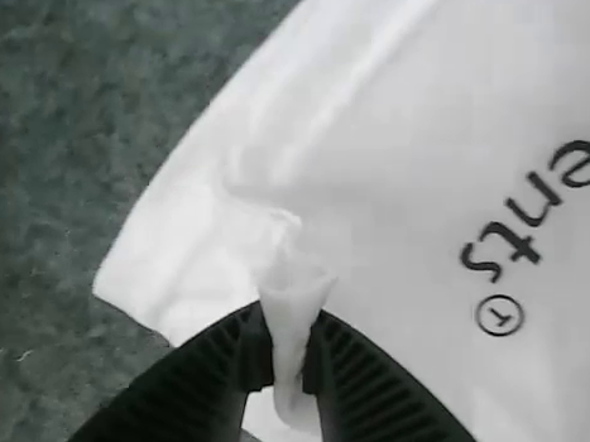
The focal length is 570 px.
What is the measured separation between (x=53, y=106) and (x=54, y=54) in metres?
0.01

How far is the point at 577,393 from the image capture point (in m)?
0.17

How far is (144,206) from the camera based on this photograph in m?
0.15

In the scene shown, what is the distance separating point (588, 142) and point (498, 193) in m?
0.03

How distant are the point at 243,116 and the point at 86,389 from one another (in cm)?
9.6

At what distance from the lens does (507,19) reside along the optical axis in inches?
5.37

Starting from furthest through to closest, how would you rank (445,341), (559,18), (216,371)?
1. (445,341)
2. (559,18)
3. (216,371)

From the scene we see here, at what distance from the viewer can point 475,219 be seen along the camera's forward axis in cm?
15.1

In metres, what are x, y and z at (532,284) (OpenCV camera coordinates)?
(0.067, 0.018, 0.158)

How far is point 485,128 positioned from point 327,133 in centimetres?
4.1

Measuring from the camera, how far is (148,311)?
0.16 metres

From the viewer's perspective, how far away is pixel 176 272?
15.9 cm

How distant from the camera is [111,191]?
0.508ft

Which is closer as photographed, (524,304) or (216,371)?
(216,371)

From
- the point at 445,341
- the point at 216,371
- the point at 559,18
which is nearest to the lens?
the point at 216,371

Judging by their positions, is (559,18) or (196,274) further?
(196,274)

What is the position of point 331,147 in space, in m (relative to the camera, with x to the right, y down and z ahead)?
(0.009, -0.018, 0.141)

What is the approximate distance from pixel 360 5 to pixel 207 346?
8.6 cm

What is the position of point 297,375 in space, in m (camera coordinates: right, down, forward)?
(0.001, 0.035, 0.127)

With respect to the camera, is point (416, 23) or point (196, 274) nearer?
point (416, 23)

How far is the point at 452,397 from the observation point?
0.16 m

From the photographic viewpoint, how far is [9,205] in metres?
0.16

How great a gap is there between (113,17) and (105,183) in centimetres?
4.2
